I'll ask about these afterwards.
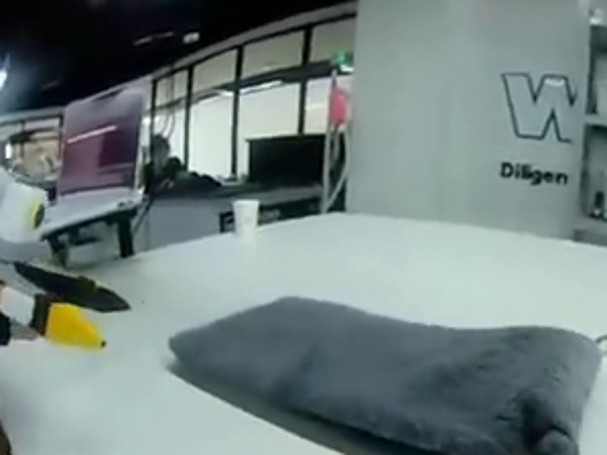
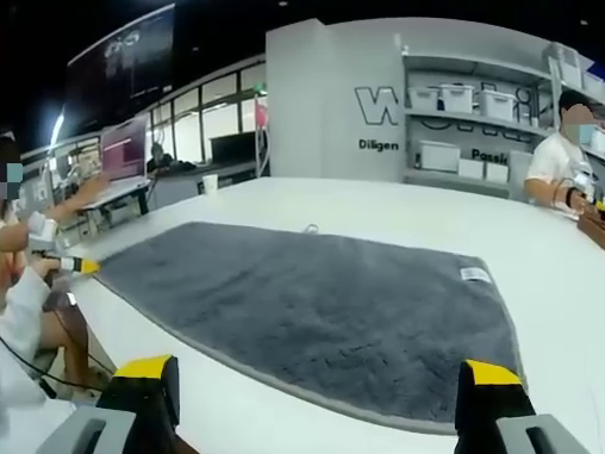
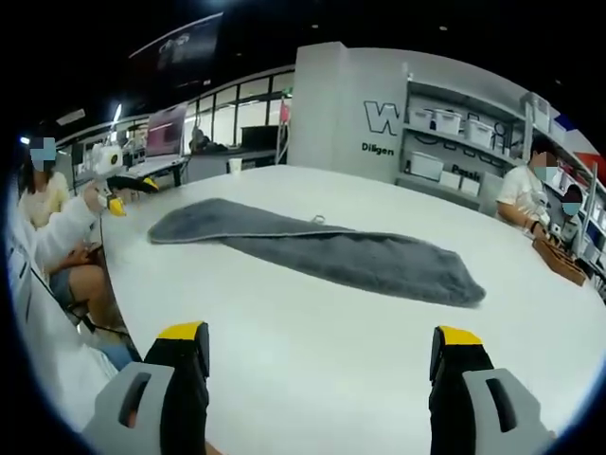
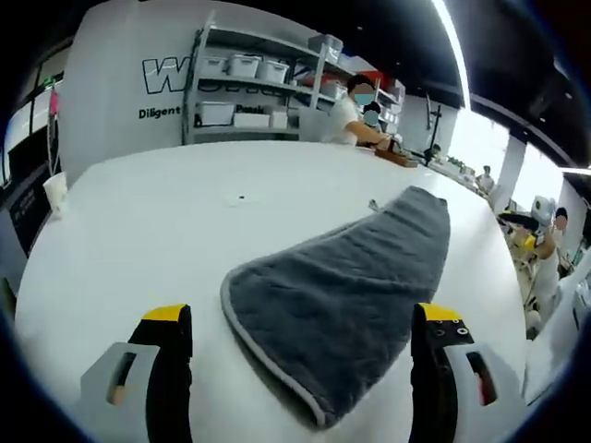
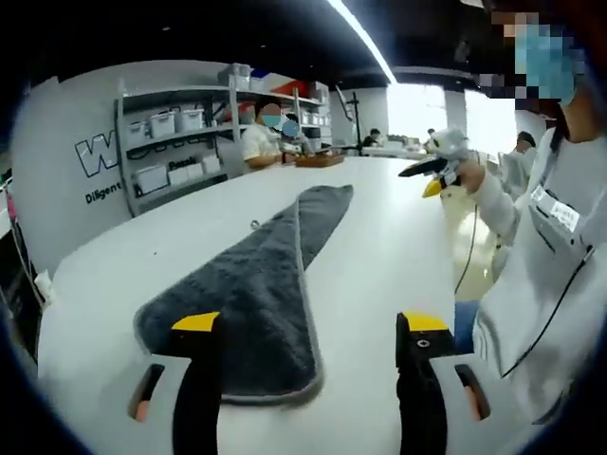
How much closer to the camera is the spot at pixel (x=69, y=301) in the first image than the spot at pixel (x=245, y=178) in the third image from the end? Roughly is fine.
503 mm
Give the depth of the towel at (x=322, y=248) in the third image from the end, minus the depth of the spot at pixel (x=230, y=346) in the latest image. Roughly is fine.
186 mm
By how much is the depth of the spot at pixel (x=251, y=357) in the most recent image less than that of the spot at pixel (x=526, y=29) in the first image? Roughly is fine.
2294 mm
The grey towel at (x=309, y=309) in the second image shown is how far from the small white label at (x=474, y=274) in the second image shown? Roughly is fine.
266 mm
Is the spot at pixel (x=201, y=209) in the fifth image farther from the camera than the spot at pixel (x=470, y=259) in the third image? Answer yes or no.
yes
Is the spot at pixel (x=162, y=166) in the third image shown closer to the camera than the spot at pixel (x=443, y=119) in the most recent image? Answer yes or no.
yes
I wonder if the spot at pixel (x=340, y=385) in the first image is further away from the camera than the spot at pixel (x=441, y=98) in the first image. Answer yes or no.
no
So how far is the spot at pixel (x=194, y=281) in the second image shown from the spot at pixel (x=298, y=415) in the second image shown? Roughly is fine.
265 mm
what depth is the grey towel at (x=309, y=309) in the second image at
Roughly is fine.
286 mm
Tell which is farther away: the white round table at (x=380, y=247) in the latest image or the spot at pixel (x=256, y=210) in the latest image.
the spot at pixel (x=256, y=210) in the latest image
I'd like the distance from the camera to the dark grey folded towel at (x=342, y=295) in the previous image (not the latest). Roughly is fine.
182 mm
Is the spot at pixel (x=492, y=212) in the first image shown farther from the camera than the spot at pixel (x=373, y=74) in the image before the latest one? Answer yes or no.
no
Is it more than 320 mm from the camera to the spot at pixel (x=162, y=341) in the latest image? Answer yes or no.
no
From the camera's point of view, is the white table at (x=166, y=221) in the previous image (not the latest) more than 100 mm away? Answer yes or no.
yes
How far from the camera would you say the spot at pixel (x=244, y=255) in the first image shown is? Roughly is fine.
887 mm
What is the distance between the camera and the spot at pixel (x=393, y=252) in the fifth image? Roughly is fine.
344 mm
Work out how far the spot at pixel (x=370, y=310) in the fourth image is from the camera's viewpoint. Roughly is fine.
168 mm
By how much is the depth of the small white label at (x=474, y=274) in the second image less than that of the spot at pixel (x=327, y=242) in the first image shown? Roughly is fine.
659 mm
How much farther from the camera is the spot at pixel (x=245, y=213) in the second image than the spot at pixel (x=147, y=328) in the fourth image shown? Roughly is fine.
665 mm
